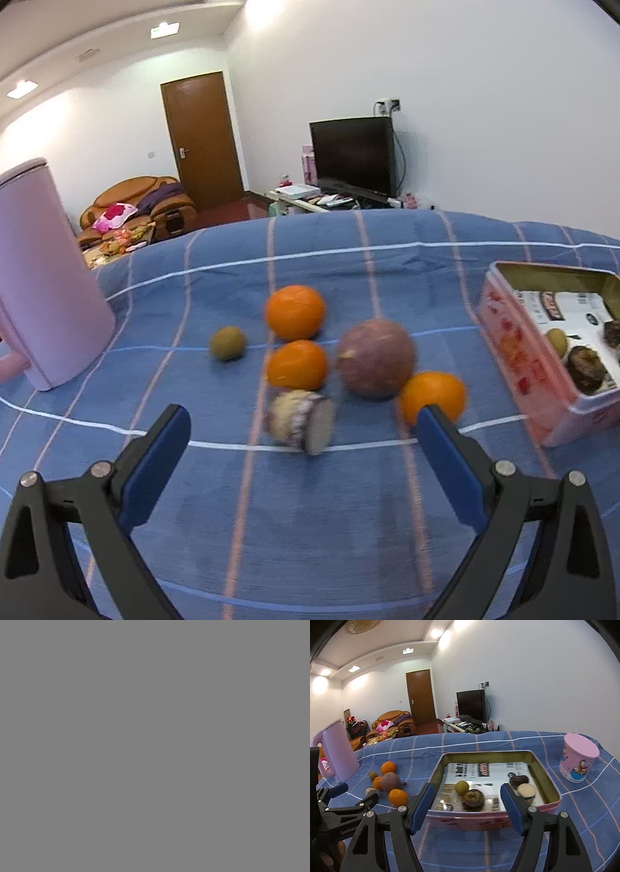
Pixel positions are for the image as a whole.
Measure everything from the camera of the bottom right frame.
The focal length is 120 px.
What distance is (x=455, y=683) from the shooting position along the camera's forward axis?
2.206m

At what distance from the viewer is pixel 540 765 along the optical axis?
7.37 inches

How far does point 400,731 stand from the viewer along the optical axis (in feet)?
9.323

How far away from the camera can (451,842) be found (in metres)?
0.130

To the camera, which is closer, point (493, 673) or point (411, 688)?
point (493, 673)

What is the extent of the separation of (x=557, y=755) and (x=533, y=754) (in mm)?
112

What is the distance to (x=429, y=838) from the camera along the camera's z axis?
0.135 meters

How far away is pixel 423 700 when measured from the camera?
3822 millimetres

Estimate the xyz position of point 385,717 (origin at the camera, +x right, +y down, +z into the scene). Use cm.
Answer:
(-258.4, -116.2, 300.9)

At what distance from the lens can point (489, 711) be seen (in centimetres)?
157.4

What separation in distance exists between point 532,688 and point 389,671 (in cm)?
437.4

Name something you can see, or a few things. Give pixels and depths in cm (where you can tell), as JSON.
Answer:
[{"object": "green fruit", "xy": [462, 787], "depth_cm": 20.4}, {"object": "pink lidded cup", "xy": [579, 759]}, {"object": "pink tin", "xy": [552, 788], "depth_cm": 14.2}, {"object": "dark round fruit", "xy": [472, 800], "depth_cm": 17.2}]

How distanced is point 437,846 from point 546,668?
1.228m

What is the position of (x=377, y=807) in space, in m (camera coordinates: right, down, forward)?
(-0.188, 0.114, 0.179)

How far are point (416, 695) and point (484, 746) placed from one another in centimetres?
430.7

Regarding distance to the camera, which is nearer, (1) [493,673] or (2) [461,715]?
(1) [493,673]

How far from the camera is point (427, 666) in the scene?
3.341 metres

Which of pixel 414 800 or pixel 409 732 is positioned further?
pixel 409 732
